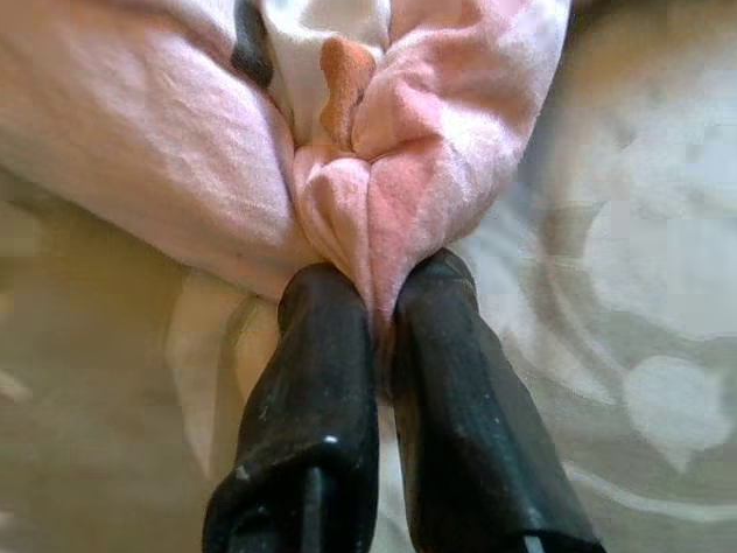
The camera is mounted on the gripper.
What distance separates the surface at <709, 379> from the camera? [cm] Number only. 11.5
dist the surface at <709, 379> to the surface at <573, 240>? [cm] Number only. 4.8
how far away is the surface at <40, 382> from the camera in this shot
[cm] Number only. 10.7
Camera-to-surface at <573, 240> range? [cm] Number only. 11.6
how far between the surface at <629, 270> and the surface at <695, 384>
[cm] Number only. 3.2
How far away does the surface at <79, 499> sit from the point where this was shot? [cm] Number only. 10.5
